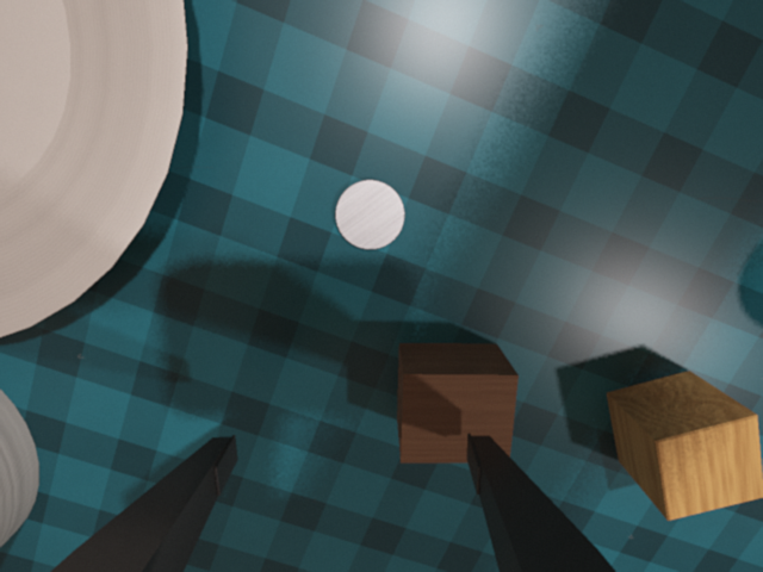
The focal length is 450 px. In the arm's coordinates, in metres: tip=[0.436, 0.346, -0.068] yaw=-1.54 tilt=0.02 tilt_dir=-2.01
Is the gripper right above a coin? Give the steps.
Coin: pixel (370, 215)
Where the gripper would land: (355, 394)
Error right in the picture ≈ 0.006 m
Error up in the picture ≈ 0.061 m
Picture right, in the arm's axes = (cos(yaw), sin(yaw)) = (cos(-1.54), sin(-1.54)) = (0.031, -1.000)
Picture up, in the arm's axes = (-sin(yaw), cos(yaw)) = (1.000, 0.031)
Move = error right · picture right + error up · picture up = 0.006 · (0.031, -1.000) + 0.061 · (1.000, 0.031) = (0.061, -0.004) m
Goal = tip + move = (0.436, 0.346) + (0.061, -0.004) = (0.497, 0.342) m
Distance to move = √(0.061² + (-0.004)²) = 0.061 m
Lined up (within 0.02 m)? 0.061 ≥ 0.02, so no
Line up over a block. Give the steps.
Block: pixel (453, 399)
Where the gripper would land: (355, 394)
Error right in the picture ≈ 0.029 m
Error up in the picture ≈ 0.010 m
Picture right, in the arm's axes = (cos(yaw), sin(yaw)) = (cos(-1.54), sin(-1.54)) = (0.031, -1.000)
Picture up, in the arm's axes = (-sin(yaw), cos(yaw)) = (1.000, 0.031)
Move = error right · picture right + error up · picture up = 0.029 · (0.031, -1.000) + 0.010 · (1.000, 0.031) = (0.011, -0.029) m
Goal = tip + move = (0.436, 0.346) + (0.011, -0.029) = (0.447, 0.317) m
Distance to move = √(0.011² + (-0.029)²) = 0.031 m
Lined up before the move (within 0.02 m)? 0.031 ≥ 0.02, so no
